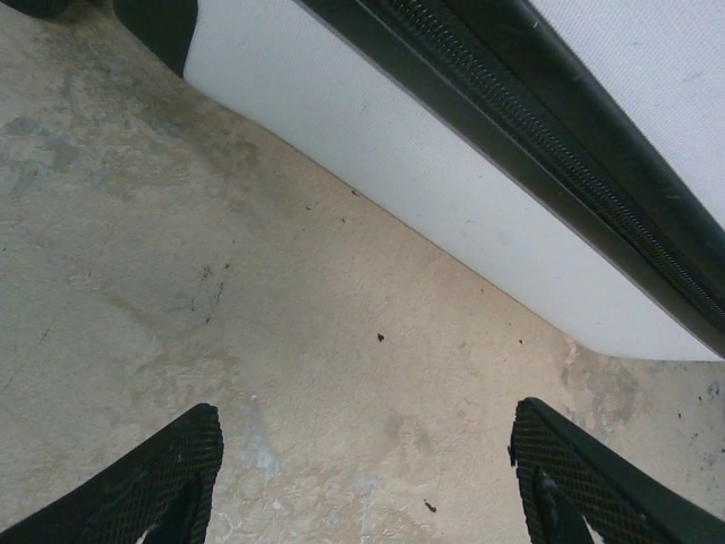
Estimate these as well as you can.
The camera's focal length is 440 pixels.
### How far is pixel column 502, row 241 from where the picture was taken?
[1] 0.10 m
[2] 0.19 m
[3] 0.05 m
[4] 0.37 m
[2] 0.19 m

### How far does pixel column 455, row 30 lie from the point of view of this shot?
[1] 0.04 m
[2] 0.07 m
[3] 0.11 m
[3] 0.11 m

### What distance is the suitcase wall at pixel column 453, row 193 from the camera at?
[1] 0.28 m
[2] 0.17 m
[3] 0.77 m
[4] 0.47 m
[2] 0.17 m

